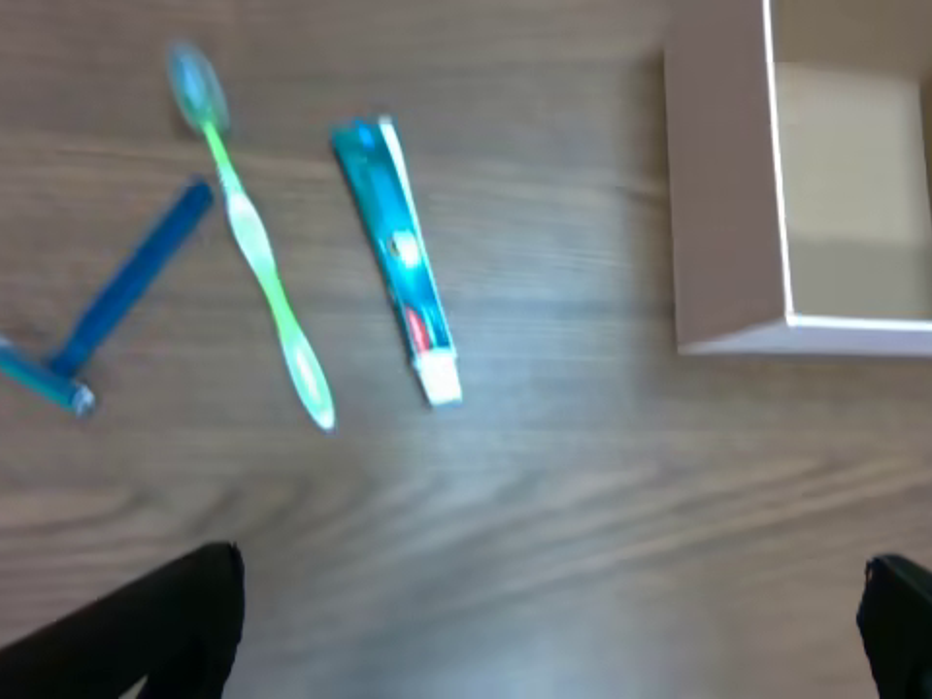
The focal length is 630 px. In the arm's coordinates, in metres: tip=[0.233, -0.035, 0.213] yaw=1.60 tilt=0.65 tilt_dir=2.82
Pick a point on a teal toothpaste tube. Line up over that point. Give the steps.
Teal toothpaste tube: pixel (399, 257)
Going straight down, the gripper lands at: (437, 484)
Offset right in the picture ≈ -0.024 m
Offset up in the picture ≈ 0.107 m
Picture right, in the arm's axes = (cos(yaw), sin(yaw)) = (cos(1.60), sin(1.60)) = (-0.029, 1.000)
Picture up, in the arm's axes = (-sin(yaw), cos(yaw)) = (-1.000, -0.029)
Move = offset right · picture right + offset up · picture up = -0.024 · (-0.029, 1.000) + 0.107 · (-1.000, -0.029) = (-0.106, -0.027) m
New position = tip + move = (0.233, -0.035) + (-0.106, -0.027) = (0.127, -0.062) m
Length of the move = √((-0.106)² + (-0.027)²) = 0.109 m
Lined up before moving (within 0.02 m)? 0.109 ≥ 0.02, so no
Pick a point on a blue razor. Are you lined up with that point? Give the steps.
Blue razor: pixel (105, 307)
Going straight down, the gripper lands at: (437, 484)
Offset right in the picture ≈ -0.149 m
Offset up in the picture ≈ 0.077 m
Picture right, in the arm's axes = (cos(yaw), sin(yaw)) = (cos(1.60), sin(1.60)) = (-0.029, 1.000)
Picture up, in the arm's axes = (-sin(yaw), cos(yaw)) = (-1.000, -0.029)
Move = offset right · picture right + offset up · picture up = -0.149 · (-0.029, 1.000) + 0.077 · (-1.000, -0.029) = (-0.073, -0.151) m
New position = tip + move = (0.233, -0.035) + (-0.073, -0.151) = (0.160, -0.186) m
Length of the move = √((-0.073)² + (-0.151)²) = 0.168 m
Lined up (within 0.02 m)? 0.168 ≥ 0.02, so no
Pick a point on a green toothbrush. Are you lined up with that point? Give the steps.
Green toothbrush: pixel (257, 263)
Going straight down, the gripper lands at: (437, 484)
Offset right in the picture ≈ -0.087 m
Offset up in the picture ≈ 0.101 m
Picture right, in the arm's axes = (cos(yaw), sin(yaw)) = (cos(1.60), sin(1.60)) = (-0.029, 1.000)
Picture up, in the arm's axes = (-sin(yaw), cos(yaw)) = (-1.000, -0.029)
Move = offset right · picture right + offset up · picture up = -0.087 · (-0.029, 1.000) + 0.101 · (-1.000, -0.029) = (-0.098, -0.090) m
New position = tip + move = (0.233, -0.035) + (-0.098, -0.090) = (0.135, -0.125) m
Length of the move = √((-0.098)² + (-0.090)²) = 0.133 m
Lined up (within 0.02 m)? 0.133 ≥ 0.02, so no
